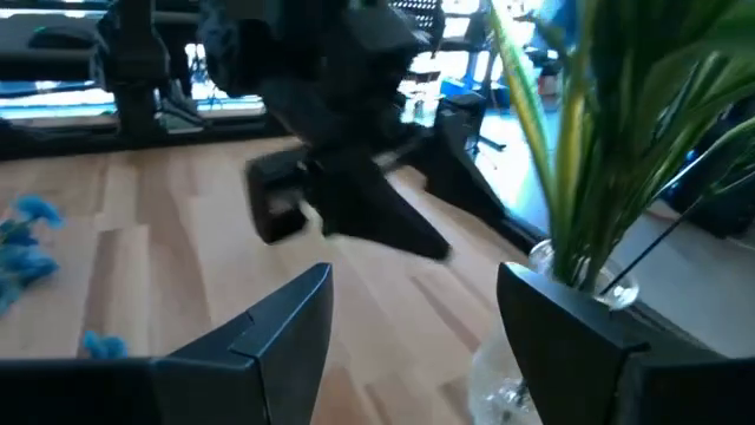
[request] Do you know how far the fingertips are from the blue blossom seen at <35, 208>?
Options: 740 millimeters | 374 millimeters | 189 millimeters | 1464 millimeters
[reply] 374 millimeters
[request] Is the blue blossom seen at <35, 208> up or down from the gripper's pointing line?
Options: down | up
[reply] down
